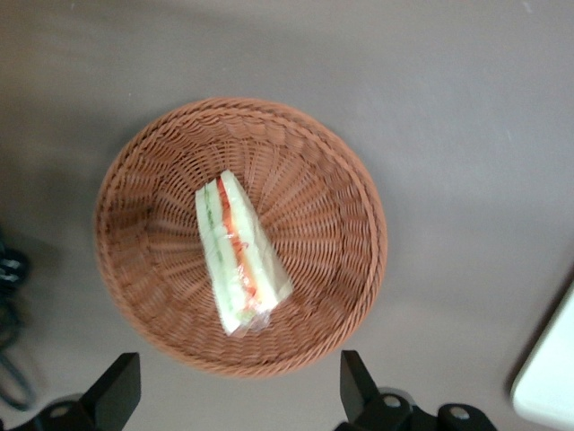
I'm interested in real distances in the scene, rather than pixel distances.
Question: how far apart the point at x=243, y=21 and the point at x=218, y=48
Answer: 3.6 cm.

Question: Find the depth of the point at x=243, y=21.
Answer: 34.2 cm.

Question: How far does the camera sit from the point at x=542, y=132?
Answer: 36.3 cm.

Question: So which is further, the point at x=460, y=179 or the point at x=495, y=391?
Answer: The point at x=495, y=391.

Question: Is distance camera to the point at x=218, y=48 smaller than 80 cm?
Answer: Yes.

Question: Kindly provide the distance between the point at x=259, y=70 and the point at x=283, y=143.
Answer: 7.8 cm.

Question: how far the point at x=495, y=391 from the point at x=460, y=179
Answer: 28.4 cm.

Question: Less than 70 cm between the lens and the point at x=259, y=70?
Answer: Yes.

